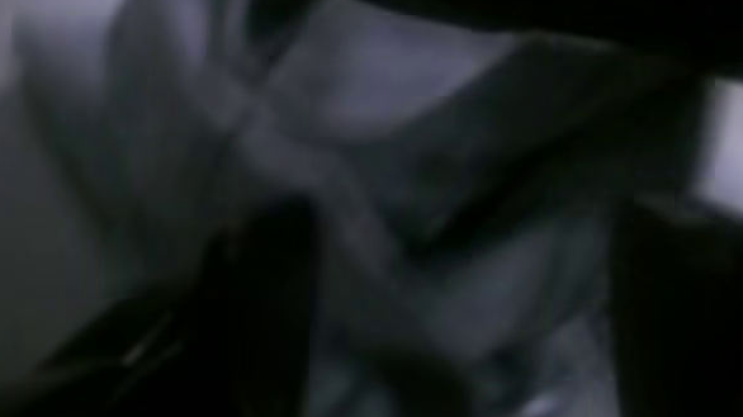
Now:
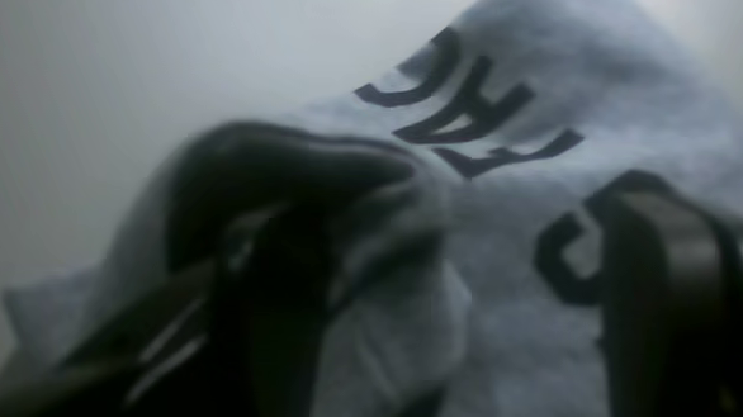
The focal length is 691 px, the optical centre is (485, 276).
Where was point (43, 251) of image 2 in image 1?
[21, 0]
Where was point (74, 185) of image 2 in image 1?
out of view
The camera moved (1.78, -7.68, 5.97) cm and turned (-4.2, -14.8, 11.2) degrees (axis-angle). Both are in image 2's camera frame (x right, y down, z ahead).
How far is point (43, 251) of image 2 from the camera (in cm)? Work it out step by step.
Same point in image 1: (21, 0)
Lens distortion: small
Without the rotation = (21, 0) rotated by (4.2, 14.8, -11.2) degrees = (195, 51)
Disparity in y = 51 - 251 = -200 px
Pixels from centre = 51 - 276 = -225 px
Depth = (focal length × move down - pixels from centre × move ahead) / disparity = (691 × (-7.68) - (-225) × 5.97) / (-200) = (-5306.88 - (-1343.25)) / (-200) = -3963.63 / (-200) = 19.8 cm
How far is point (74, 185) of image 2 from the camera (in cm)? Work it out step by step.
Same point in image 1: out of view, so can't triangulate
Depth ≈ 20.3 cm
